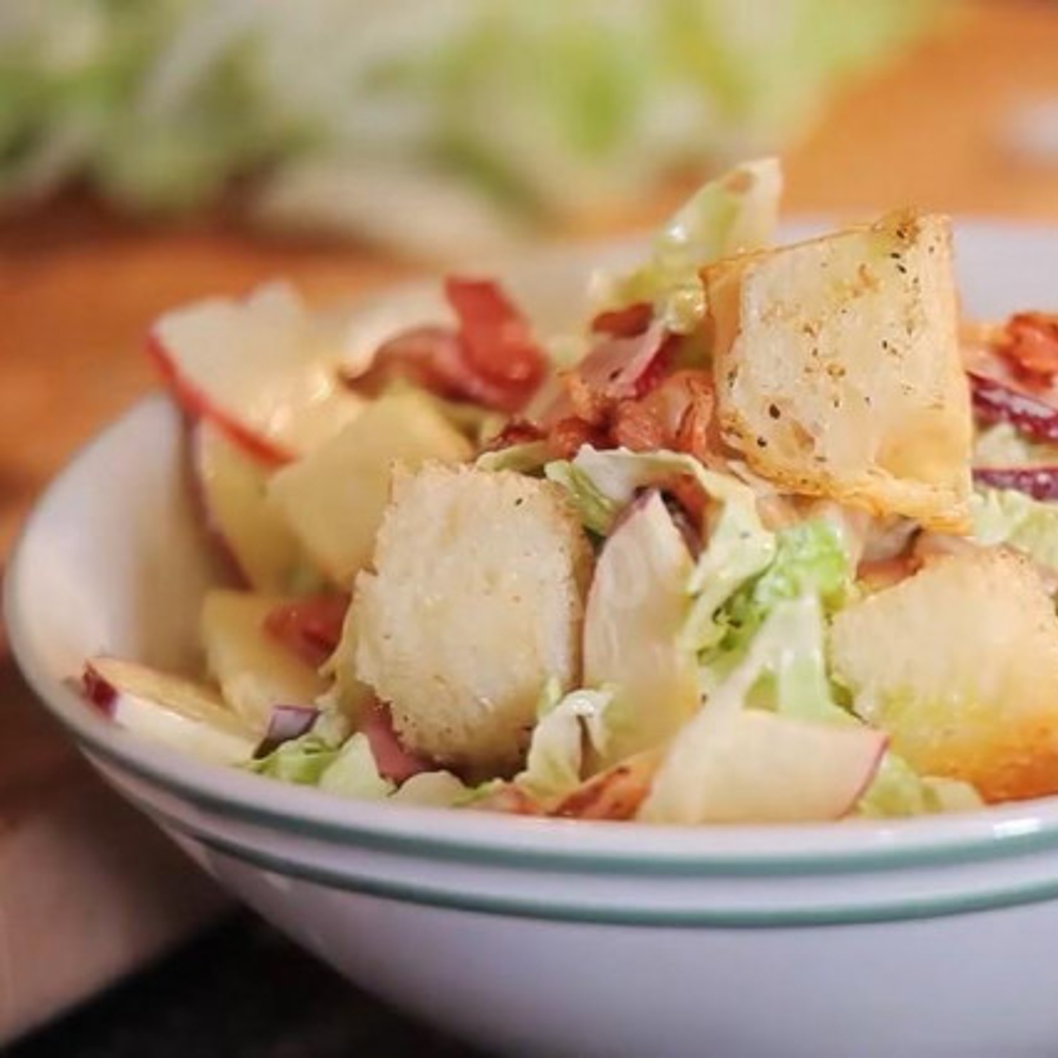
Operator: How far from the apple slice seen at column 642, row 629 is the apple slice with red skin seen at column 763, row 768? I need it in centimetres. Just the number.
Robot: 2.7
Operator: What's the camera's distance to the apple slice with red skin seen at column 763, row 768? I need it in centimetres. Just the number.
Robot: 33.1
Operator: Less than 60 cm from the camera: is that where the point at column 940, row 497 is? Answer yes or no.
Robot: yes
